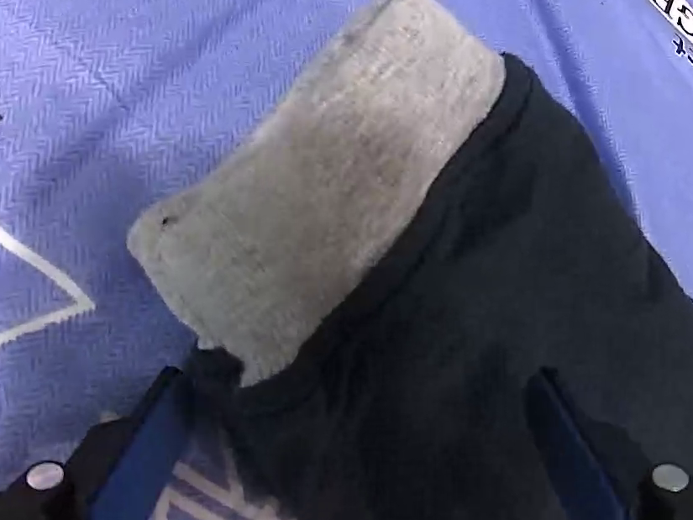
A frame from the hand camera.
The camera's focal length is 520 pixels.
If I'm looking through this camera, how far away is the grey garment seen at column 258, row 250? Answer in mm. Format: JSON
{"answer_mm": 101}
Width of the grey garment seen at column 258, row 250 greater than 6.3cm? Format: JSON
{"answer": false}
